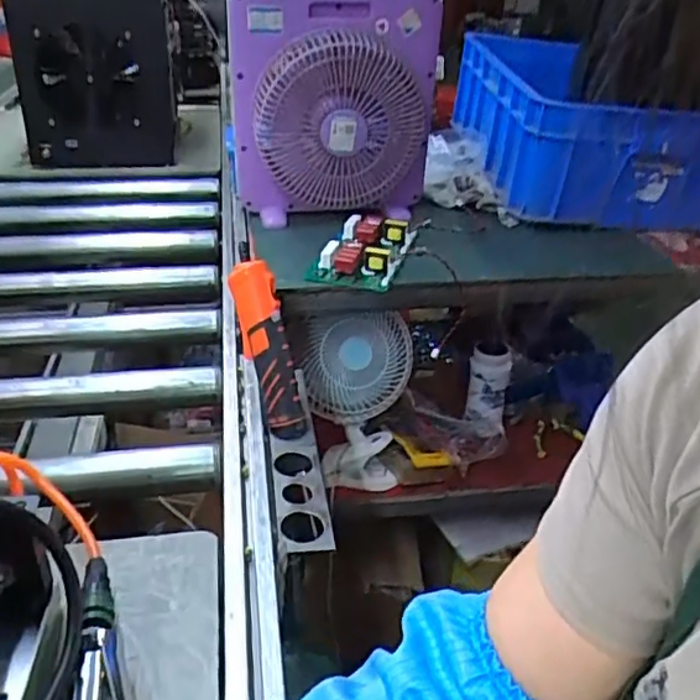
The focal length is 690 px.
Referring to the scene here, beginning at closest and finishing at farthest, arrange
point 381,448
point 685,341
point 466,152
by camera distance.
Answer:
1. point 685,341
2. point 381,448
3. point 466,152

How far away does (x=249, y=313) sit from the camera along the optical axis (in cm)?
73.3

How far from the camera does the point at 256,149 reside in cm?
103.4

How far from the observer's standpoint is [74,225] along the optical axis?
118.7cm

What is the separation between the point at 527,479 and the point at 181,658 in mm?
876

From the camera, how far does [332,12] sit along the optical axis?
94.9 centimetres

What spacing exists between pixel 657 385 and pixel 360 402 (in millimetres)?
854

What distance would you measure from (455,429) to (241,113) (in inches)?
24.22

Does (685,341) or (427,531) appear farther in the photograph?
(427,531)

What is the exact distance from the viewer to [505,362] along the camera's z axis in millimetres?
1245

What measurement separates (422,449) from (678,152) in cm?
62.2

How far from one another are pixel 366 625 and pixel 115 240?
0.831 metres

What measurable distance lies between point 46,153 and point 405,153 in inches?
26.42

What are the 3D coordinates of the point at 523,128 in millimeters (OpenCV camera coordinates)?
(275, -352, 1094)

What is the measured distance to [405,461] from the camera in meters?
1.152

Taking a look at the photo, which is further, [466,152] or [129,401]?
[466,152]

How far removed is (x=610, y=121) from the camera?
104.4cm

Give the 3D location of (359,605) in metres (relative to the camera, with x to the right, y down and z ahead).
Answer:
(0.017, 0.481, 1.300)

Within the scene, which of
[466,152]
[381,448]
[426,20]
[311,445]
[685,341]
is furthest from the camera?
[466,152]

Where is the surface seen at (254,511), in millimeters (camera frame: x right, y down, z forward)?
(-87, 147, 629)

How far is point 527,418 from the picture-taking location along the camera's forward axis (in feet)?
4.420

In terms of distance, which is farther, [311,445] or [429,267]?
[429,267]

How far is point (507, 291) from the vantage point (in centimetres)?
101.5
